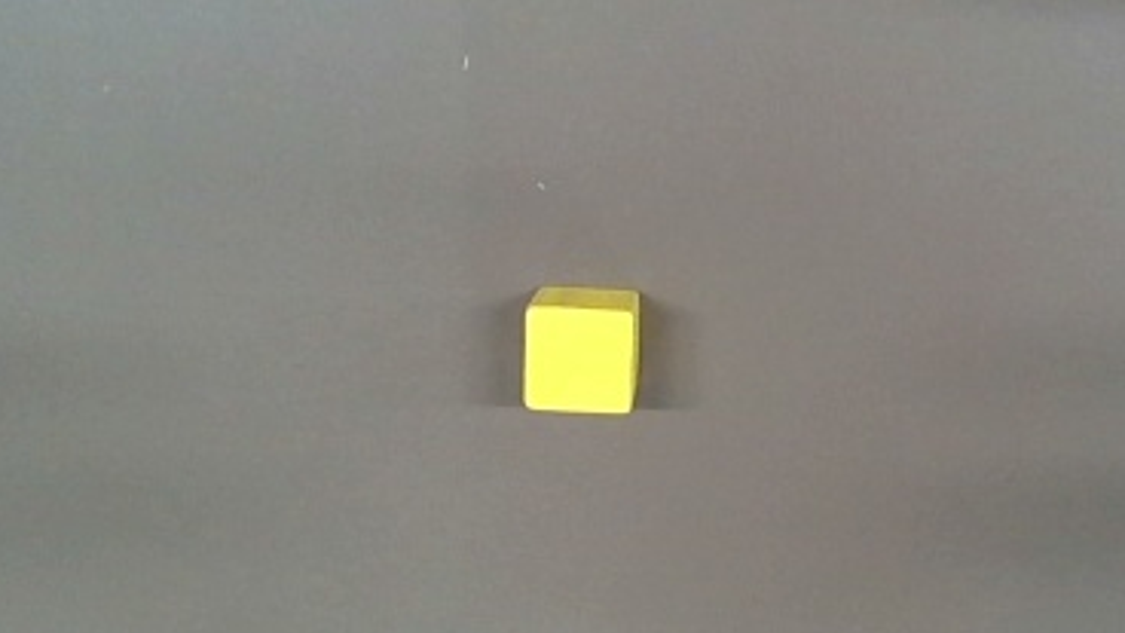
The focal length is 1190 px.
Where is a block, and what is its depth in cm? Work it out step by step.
Pixel: (585, 350)
Edges: (524, 351), (640, 351)
Span in the image = 640 - 524 = 116 px
Actual span ≈ 5.3 cm
Depth = focal length · actual span / span in the image = 1190 · 5.3 / 116 = 54.4 cm
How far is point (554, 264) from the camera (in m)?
0.580
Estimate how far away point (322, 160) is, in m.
0.569
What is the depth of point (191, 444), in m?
0.597
